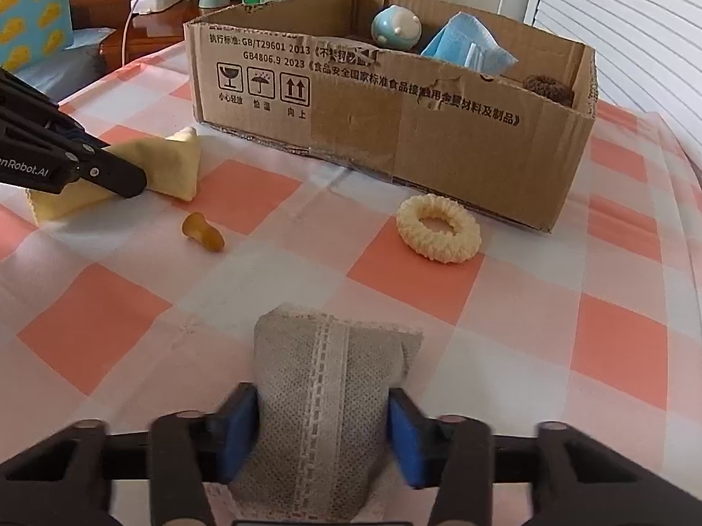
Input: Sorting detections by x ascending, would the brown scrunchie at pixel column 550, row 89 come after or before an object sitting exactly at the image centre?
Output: After
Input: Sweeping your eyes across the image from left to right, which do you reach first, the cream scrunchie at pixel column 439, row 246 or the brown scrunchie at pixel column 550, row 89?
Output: The cream scrunchie
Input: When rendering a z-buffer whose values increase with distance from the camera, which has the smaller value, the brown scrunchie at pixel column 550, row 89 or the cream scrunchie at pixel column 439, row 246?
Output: The cream scrunchie
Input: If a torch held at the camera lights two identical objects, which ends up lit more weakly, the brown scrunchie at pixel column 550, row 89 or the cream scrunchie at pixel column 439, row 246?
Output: The brown scrunchie
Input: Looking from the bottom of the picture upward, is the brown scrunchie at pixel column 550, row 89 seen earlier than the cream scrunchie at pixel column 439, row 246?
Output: No
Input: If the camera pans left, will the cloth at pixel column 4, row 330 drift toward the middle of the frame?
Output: Yes
